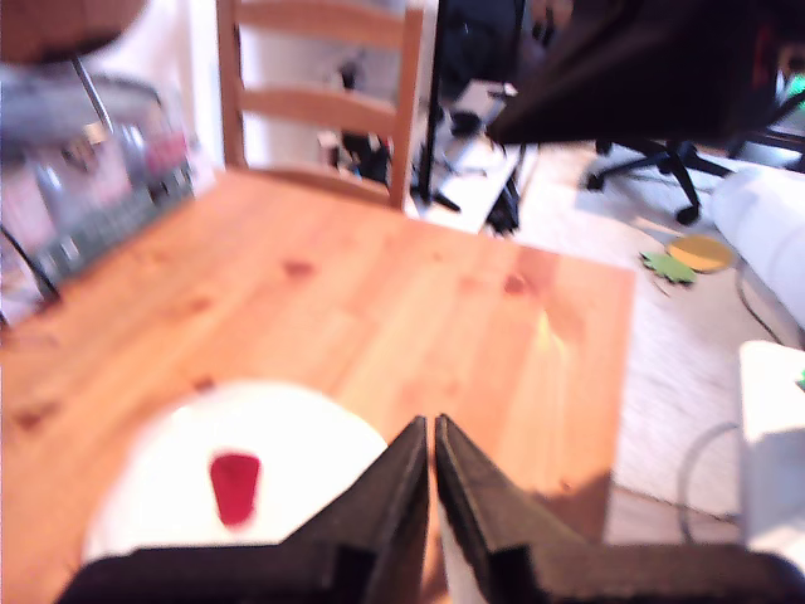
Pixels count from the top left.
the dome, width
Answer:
around 2.2 centimeters
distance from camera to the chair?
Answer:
around 82.3 centimeters
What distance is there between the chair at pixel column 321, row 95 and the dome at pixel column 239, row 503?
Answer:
around 66.9 centimeters
